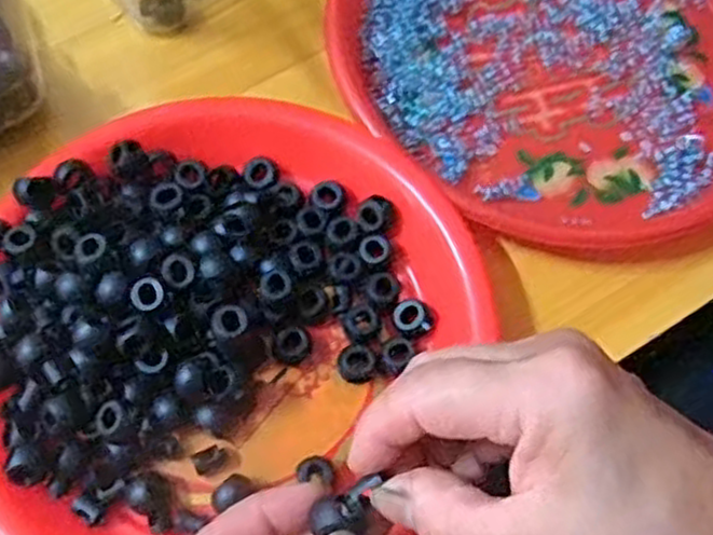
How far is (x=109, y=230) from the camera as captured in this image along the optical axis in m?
0.352

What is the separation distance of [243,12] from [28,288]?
0.200m

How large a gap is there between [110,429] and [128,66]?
8.14 inches

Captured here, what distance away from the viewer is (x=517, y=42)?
442 millimetres

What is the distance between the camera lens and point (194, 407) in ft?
1.072

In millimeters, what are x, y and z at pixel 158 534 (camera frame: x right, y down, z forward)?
(-81, 109, 313)

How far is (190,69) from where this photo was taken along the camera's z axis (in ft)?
1.409

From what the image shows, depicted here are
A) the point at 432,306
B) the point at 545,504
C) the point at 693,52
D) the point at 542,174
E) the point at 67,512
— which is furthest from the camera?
the point at 693,52

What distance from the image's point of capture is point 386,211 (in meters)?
0.370

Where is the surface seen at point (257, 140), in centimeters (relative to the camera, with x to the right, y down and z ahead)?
(-4.8, -6.0, 38.4)

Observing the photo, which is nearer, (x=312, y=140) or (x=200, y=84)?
(x=312, y=140)

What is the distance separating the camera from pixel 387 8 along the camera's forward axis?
43.9 cm

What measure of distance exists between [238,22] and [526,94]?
0.160 m

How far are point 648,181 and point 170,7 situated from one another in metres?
0.263

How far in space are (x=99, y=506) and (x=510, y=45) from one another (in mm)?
312

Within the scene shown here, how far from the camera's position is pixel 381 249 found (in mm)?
366

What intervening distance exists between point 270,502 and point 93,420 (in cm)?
10.5

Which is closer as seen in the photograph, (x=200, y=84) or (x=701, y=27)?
(x=200, y=84)

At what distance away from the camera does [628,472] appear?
200 millimetres

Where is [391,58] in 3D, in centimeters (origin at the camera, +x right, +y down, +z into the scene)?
(1.8, -10.8, 42.4)

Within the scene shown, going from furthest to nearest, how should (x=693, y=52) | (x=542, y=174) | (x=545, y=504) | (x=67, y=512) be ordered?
1. (x=693, y=52)
2. (x=542, y=174)
3. (x=67, y=512)
4. (x=545, y=504)

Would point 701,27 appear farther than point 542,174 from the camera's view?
Yes

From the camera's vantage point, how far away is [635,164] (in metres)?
0.414
